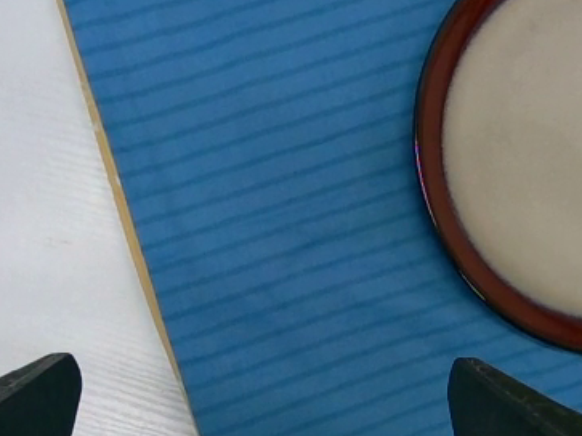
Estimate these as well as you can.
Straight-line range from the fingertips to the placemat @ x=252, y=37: 0.198 m.
